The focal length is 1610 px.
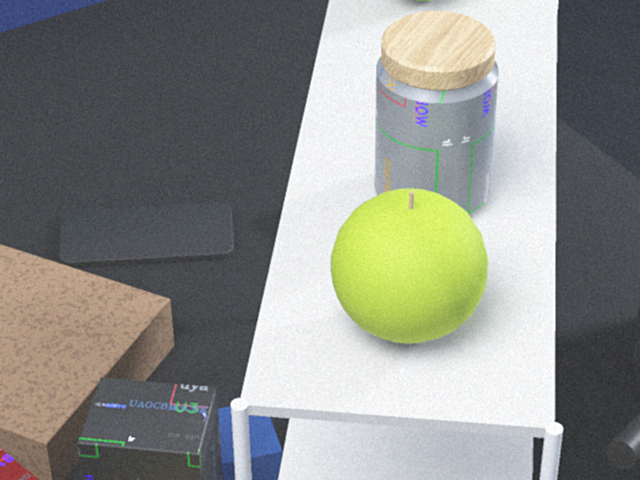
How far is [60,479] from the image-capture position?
4.097 ft

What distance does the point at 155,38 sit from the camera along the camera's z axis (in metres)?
1.768

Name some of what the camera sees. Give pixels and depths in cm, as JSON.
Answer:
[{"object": "jar", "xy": [436, 107], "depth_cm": 87.1}]

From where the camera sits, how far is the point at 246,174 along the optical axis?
5.146ft

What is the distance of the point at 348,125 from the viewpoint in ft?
3.297

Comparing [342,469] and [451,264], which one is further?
[342,469]

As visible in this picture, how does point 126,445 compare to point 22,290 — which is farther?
point 22,290

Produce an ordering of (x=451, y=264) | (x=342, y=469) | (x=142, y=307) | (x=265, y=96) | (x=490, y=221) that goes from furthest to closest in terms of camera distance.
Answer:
(x=265, y=96)
(x=142, y=307)
(x=342, y=469)
(x=490, y=221)
(x=451, y=264)

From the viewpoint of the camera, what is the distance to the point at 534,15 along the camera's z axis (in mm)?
1107

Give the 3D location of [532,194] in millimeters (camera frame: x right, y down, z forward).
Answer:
(125, -27, 947)

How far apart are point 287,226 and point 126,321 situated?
1.393 ft

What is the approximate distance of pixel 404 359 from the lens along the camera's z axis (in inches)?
32.95

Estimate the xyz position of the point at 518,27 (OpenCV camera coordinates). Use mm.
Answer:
(135, -145, 1095)

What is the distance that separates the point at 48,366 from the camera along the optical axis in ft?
4.193

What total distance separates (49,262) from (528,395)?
2.167 feet

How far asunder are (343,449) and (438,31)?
289 mm

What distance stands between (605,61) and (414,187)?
87.82 inches

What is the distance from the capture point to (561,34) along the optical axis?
313.9cm
